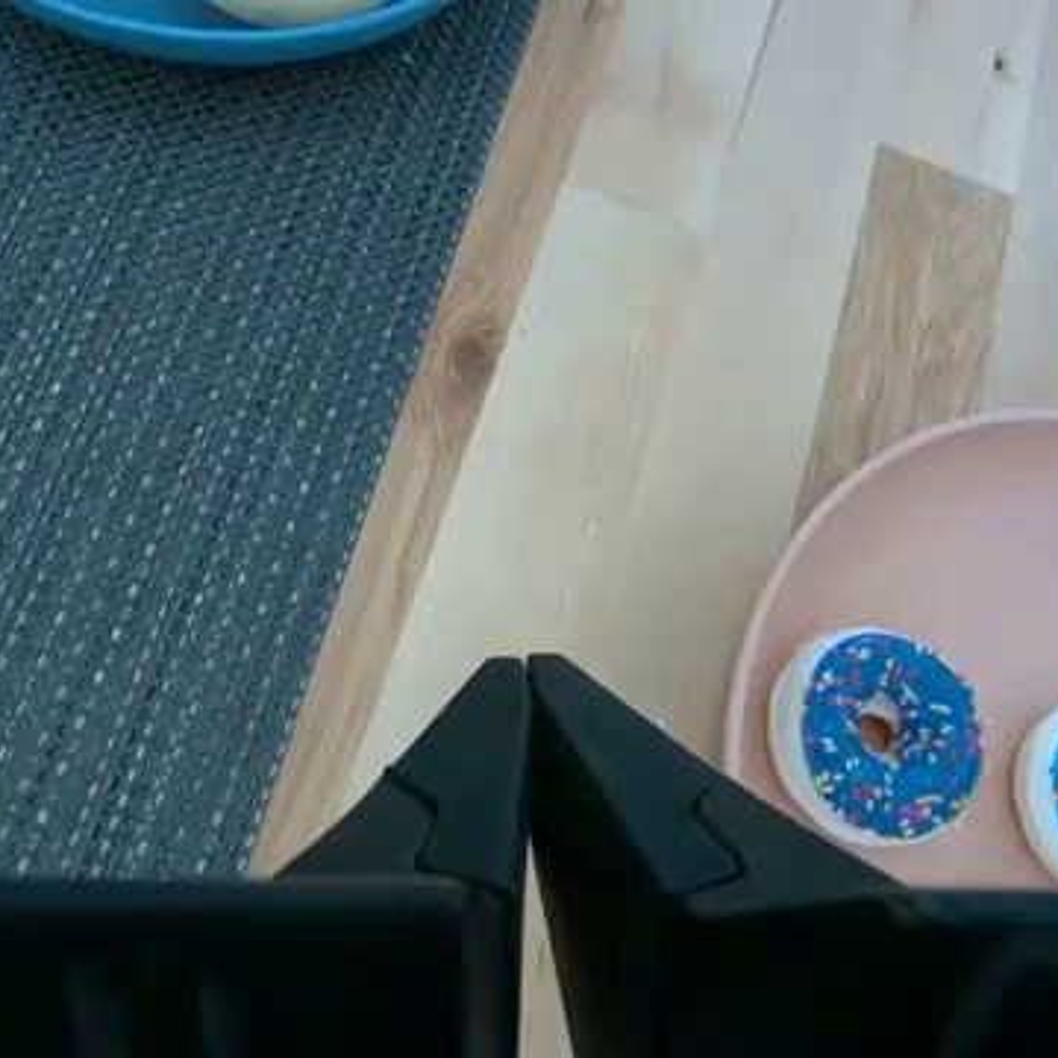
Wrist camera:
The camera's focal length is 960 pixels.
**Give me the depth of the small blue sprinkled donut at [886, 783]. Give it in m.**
That's 0.211 m.

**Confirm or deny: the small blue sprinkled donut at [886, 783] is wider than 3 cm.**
yes

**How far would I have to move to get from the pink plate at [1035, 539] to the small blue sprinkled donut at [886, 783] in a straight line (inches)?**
3.5 in

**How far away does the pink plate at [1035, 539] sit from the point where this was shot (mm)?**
250 mm or so.

